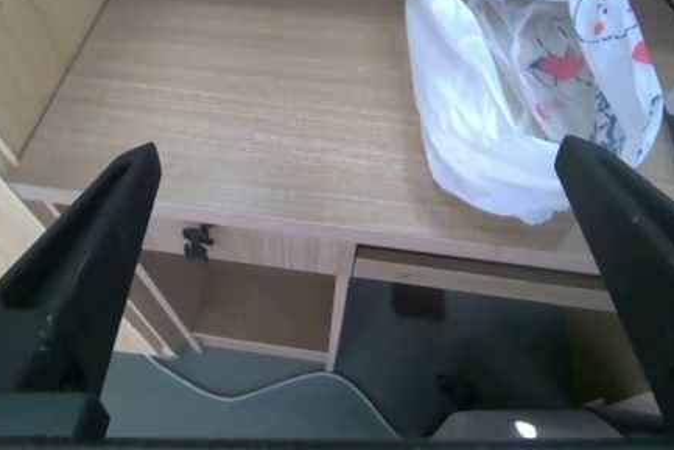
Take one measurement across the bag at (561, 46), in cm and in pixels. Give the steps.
True span ≈ 18.9 cm
Edges: (412, 72), (642, 32)
Apparent span = √((642 − 412)² + (72 − 32)²) = 233 px
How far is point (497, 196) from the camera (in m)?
0.40
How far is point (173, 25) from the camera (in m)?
0.56
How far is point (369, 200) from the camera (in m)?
0.44
